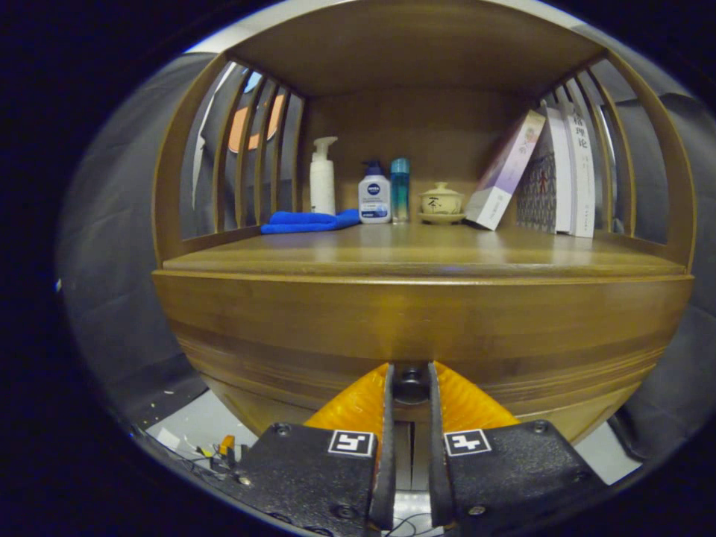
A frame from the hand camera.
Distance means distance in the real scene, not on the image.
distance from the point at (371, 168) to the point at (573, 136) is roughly 14 in
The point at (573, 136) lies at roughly 7 in from the camera.
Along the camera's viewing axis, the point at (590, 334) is 4 in out.
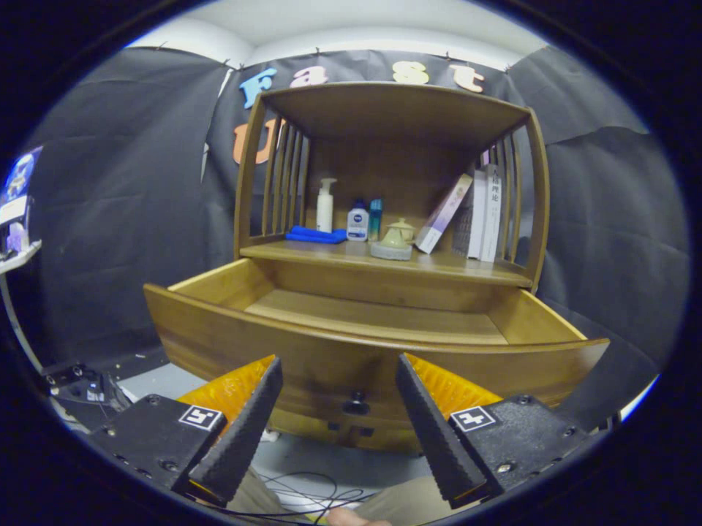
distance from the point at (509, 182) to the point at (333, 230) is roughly 20 in
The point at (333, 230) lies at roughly 28 in from the camera.
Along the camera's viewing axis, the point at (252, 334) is 6 in out.
